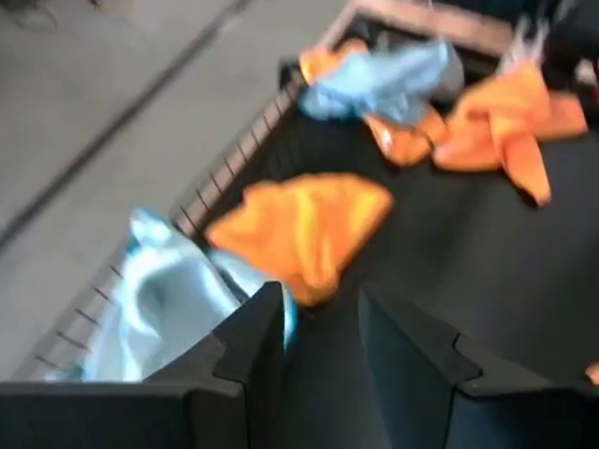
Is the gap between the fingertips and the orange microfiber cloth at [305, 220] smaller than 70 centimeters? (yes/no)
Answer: yes
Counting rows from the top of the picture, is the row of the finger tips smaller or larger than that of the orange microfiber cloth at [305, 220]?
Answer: larger
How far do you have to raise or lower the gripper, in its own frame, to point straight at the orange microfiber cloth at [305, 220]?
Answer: down by 12.1 centimeters
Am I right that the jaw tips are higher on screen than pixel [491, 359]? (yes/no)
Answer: yes
